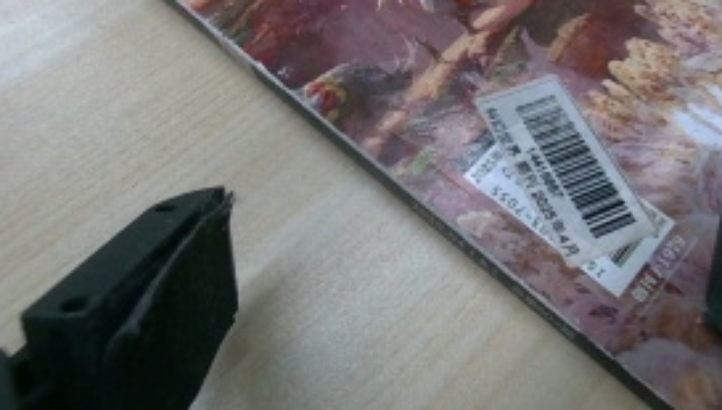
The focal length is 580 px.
(1) In this picture, how far from the camera is point 461,59?
a. 123mm
b. 65mm
c. 35mm
d. 18mm
Solution: a
(2) Distance between point 622,154 and point 606,62 please
a. 43mm
b. 24mm
c. 13mm
Solution: b
(3) Estimate the true distance between point 461,59 and point 281,353.
a. 70mm
b. 37mm
Solution: a
(4) How far is point 456,27 from where the picture was taken?
a. 127mm
b. 267mm
Solution: a
(5) If I'm looking through this camera, how far away is point 622,154?
a. 34mm
b. 109mm
c. 19mm
d. 61mm
Solution: b
(6) Could you figure out which of point 152,144 and point 281,353 is farther away?
a. point 152,144
b. point 281,353
Solution: a
(7) What's the camera's distance to point 268,59?
a. 237mm
b. 69mm
c. 128mm
Solution: c
(8) I want to know how far point 606,62 is from the camera.
a. 119mm
b. 317mm
c. 194mm
d. 73mm
Solution: a
